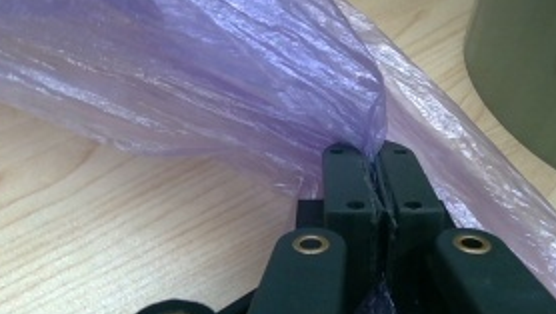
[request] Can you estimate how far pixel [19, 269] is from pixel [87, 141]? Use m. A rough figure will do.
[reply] Around 0.05 metres.
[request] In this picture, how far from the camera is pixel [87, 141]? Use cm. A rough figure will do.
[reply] 17 centimetres or so.
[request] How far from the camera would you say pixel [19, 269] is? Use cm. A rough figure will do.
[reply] About 14 centimetres.
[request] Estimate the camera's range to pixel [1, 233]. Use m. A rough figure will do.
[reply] Looks like 0.15 metres.
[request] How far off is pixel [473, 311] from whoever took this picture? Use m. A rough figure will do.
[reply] 0.06 metres from the camera.
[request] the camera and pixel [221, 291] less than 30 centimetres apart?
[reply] Yes
